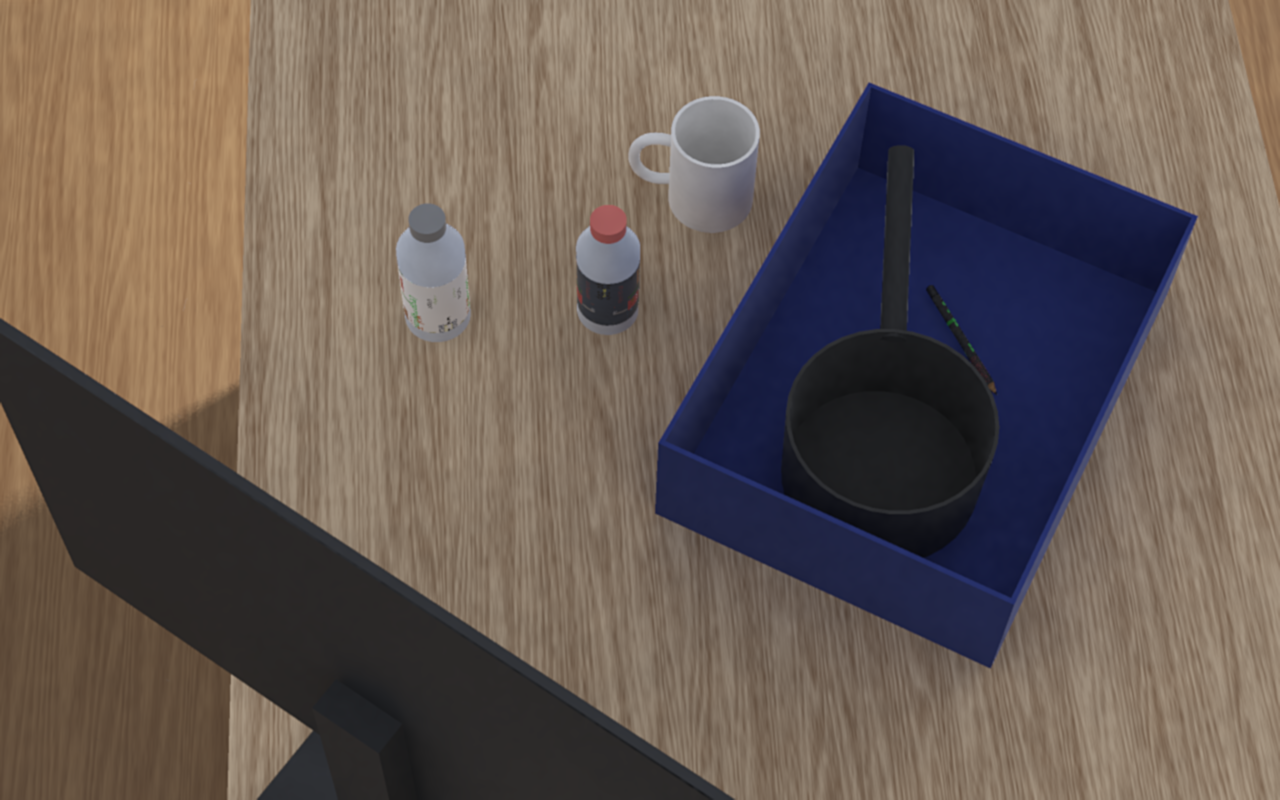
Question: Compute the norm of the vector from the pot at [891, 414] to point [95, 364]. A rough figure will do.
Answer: 5 feet

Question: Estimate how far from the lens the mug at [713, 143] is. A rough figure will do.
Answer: 7 feet

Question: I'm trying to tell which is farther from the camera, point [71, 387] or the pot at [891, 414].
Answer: The pot at [891, 414]

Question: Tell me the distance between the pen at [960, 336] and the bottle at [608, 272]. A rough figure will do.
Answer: 1 foot

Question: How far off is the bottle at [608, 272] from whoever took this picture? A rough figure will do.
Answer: 6 feet

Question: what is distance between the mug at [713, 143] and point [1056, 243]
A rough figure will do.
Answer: 1 foot

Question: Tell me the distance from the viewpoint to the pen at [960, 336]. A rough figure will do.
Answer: 6 feet

